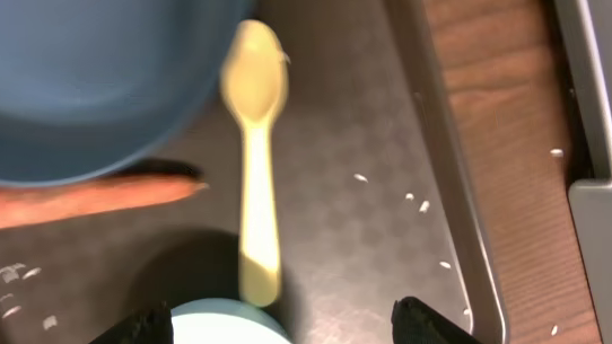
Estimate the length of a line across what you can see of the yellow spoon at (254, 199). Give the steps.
Real size: about 16.0 cm
Edges: (254, 20), (254, 303)
Apparent size = 303 - 20 = 283 px
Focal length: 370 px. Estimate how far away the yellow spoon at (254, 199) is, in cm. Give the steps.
Distance = focal length * real size / apparent size = 370 * 16.0 / 283 = 20.9 cm
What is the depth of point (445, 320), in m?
0.078
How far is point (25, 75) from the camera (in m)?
0.199
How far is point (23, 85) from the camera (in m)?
0.200
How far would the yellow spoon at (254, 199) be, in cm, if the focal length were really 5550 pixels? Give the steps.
Distance = focal length * real size / apparent size = 5550 * 16.0 / 283 = 313.8 cm
